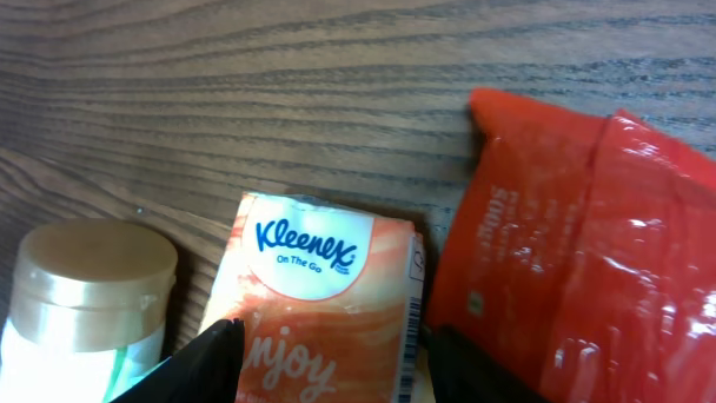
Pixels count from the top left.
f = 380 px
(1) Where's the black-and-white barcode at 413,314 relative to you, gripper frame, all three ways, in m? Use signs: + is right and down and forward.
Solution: +0.020, -0.006, +0.003
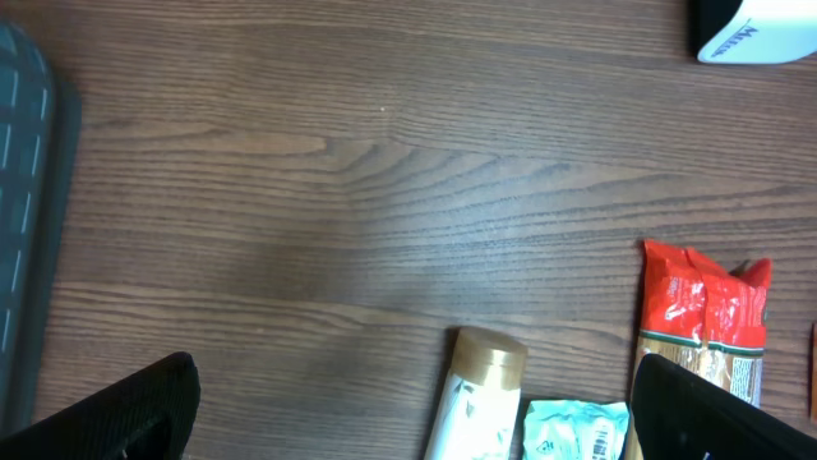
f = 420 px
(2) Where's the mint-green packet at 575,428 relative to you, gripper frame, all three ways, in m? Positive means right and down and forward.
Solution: +0.114, +0.174, +0.124
